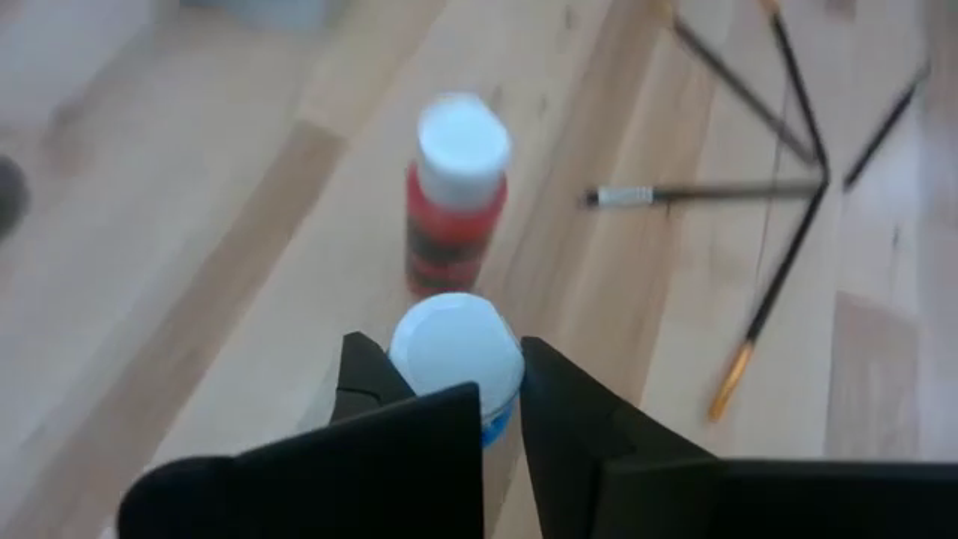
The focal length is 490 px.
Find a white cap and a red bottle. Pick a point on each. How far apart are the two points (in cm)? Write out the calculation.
White cap: at (464, 135), depth ≈ 13.8 cm
Red bottle: at (457, 169), depth ≈ 13.3 cm
Gap across the image ≈ 1.1 cm
Depth gap = 13.8 - 13.3 = 0.5 cm
Straight-line distance = sqrt(gap across the image^2 + depth gap^2) = sqrt(1.1^2 + 0.5^2) = 1.2 cm
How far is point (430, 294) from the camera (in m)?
0.213
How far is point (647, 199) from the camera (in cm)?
25.8
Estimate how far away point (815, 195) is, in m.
0.277
